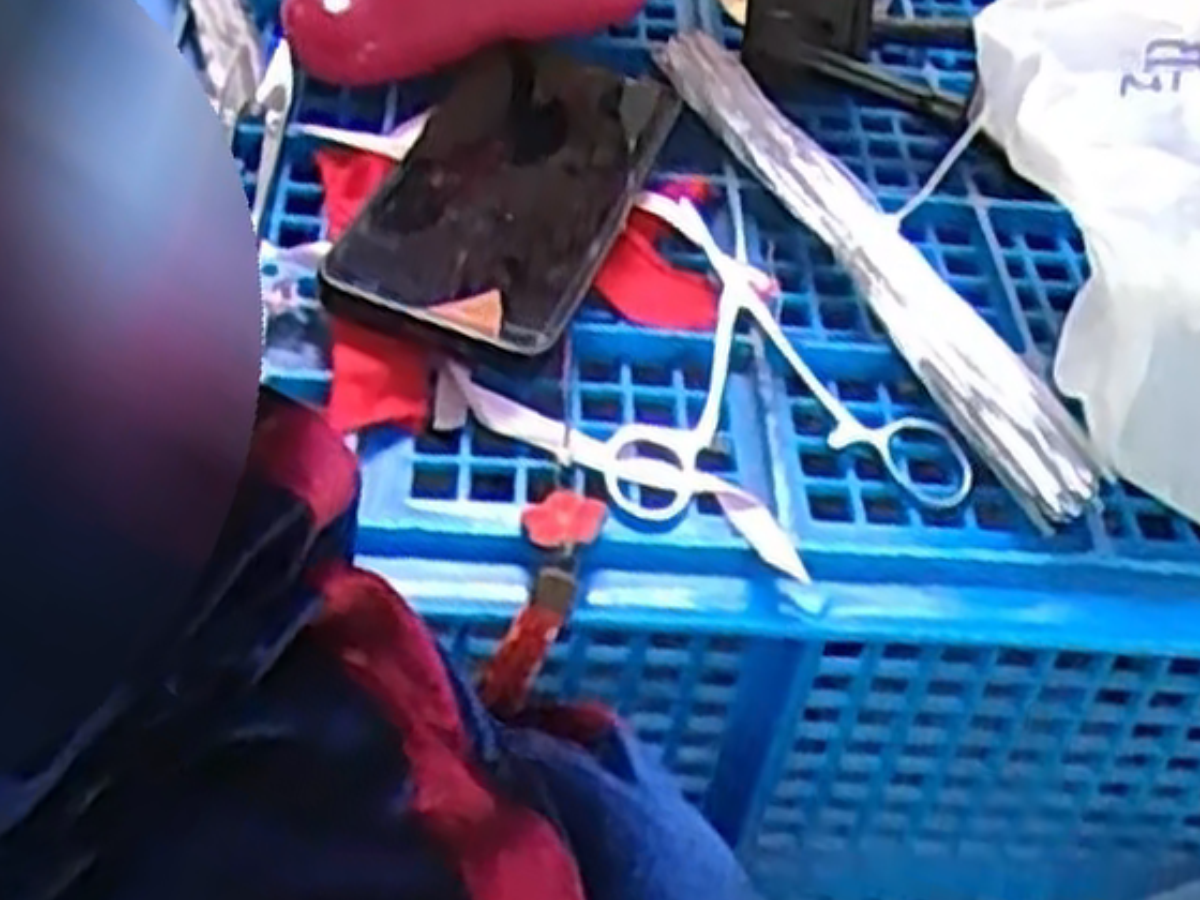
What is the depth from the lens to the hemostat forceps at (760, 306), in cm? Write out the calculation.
Edge pixels: (642, 193), (960, 509)
Real size across the view ≈ 14.5 cm
Size in pixels = √((960 - 642)² + (509 - 193)²) = 448 px
Focal length ≈ 1580 px
Distance from the camera = focal length × real size / size in pixels = 1580 × 14.5 / 448 = 51.1 cm
